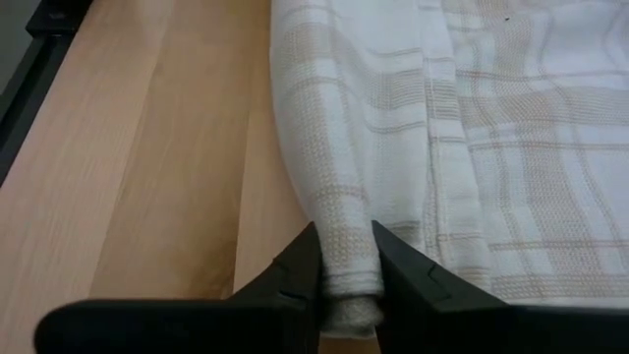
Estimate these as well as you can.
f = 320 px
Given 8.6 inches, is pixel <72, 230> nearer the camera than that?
yes
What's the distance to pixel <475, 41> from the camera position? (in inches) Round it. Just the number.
6
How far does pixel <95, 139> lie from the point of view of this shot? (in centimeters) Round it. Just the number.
13
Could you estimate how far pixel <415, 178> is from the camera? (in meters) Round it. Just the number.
0.11
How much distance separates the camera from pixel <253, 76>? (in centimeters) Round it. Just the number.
15
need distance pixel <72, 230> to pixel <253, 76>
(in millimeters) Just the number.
95
